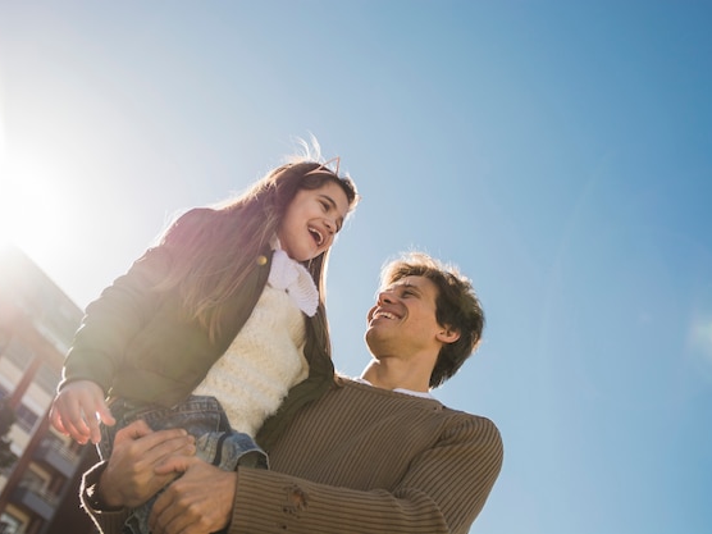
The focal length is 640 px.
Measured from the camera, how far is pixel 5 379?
30.6 m

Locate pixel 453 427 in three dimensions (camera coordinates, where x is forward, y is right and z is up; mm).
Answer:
(2872, 438, -715)

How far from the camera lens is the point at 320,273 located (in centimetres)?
362

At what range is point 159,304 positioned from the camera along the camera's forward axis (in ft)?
8.34

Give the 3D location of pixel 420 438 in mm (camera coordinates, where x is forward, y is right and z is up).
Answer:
(2789, 281, -744)

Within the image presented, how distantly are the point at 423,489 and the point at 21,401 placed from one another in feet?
110

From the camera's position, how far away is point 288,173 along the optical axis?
3622mm

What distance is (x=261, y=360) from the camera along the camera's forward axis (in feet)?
8.60

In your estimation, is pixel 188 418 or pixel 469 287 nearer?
pixel 188 418

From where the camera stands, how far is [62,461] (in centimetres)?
3259

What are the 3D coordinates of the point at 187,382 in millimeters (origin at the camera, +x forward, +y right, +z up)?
(2294, -599, -410)

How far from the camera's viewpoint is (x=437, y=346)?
4207mm

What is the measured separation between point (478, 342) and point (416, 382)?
0.78m

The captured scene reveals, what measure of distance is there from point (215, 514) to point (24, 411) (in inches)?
1335

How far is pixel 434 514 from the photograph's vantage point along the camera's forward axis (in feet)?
7.23

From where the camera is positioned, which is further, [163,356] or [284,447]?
[284,447]

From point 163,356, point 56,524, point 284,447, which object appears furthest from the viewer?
point 56,524

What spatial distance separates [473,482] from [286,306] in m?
1.08

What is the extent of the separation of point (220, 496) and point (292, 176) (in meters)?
2.12

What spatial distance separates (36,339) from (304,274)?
33.9m

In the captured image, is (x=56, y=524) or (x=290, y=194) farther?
(x=56, y=524)

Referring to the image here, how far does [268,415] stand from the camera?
2649 millimetres

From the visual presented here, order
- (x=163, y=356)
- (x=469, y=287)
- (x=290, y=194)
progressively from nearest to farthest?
(x=163, y=356) < (x=290, y=194) < (x=469, y=287)
